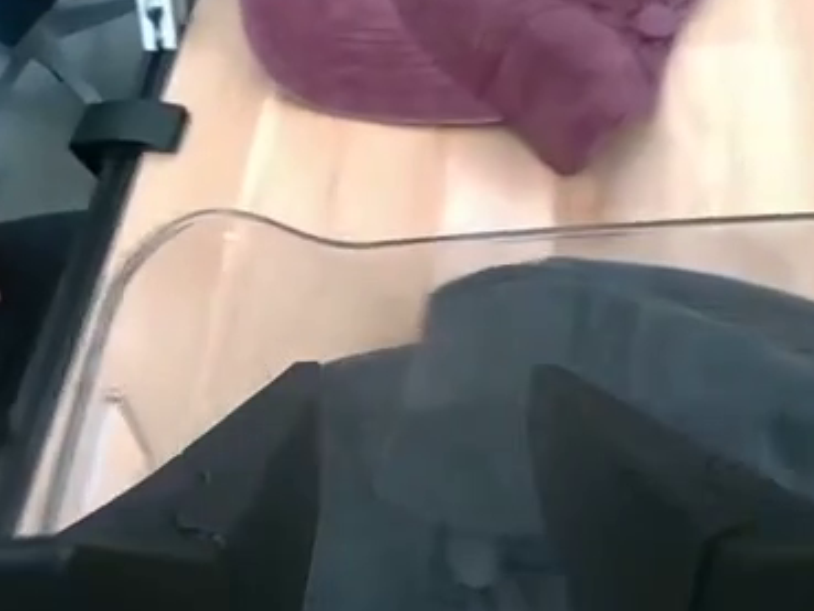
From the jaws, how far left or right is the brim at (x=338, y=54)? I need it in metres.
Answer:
Something like 0.023 metres to the left.
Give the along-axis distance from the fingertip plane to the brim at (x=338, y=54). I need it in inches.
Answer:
Looks like 9.5 inches.
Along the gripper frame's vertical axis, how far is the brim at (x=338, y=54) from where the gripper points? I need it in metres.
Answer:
Move 0.034 metres up.
